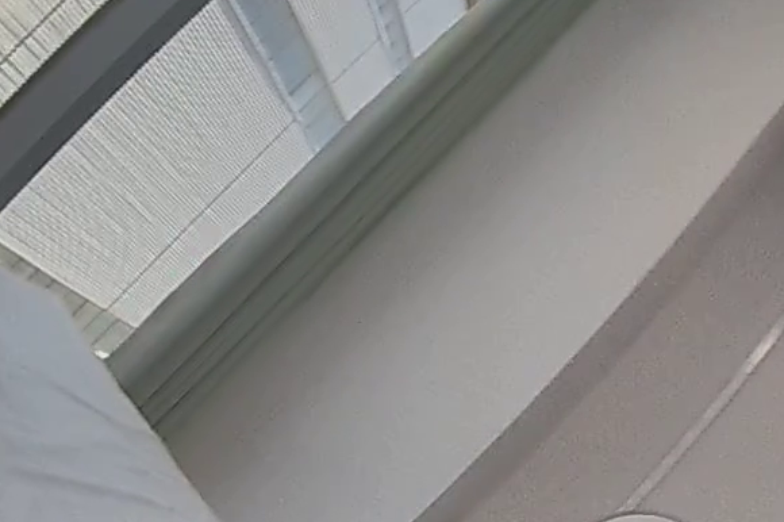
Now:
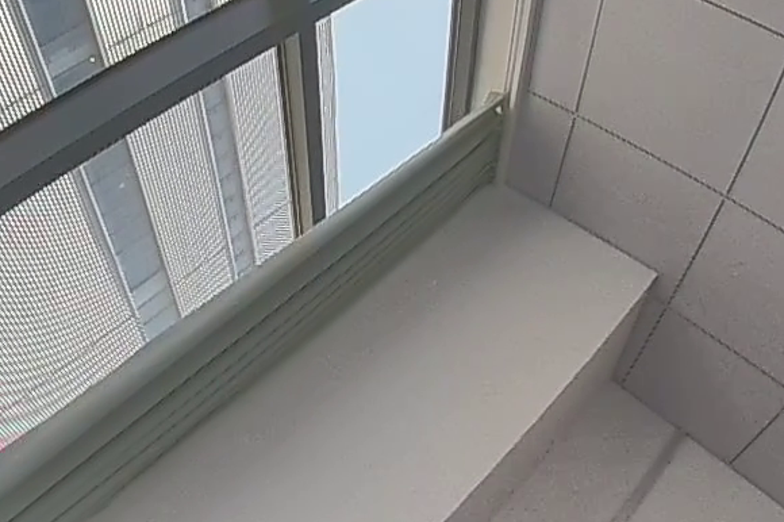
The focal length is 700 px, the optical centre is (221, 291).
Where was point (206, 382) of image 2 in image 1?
[395, 162]
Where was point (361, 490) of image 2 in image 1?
[557, 254]
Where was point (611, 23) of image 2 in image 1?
out of view
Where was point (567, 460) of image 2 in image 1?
[758, 219]
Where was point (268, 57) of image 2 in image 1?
out of view
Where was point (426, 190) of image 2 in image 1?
out of view
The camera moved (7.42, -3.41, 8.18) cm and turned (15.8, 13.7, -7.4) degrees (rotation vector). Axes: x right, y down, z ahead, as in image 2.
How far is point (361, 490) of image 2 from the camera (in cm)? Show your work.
Match in image 1: (557, 254)
Lens distortion: too large to triangulate
Depth by eye ≈ 210.8 cm
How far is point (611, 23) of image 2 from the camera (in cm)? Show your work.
Match in image 1: out of view, so can't triangulate
Depth by eye ≈ 204.1 cm
